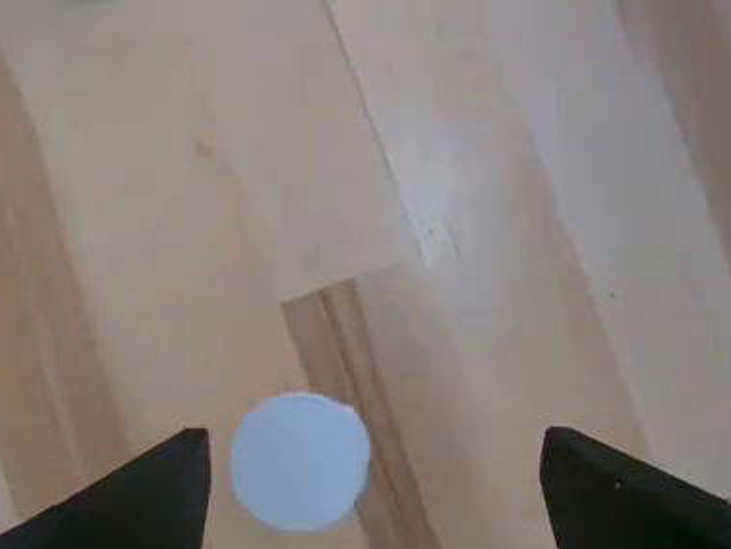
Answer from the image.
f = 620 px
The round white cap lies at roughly 12 cm from the camera.
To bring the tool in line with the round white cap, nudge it left.
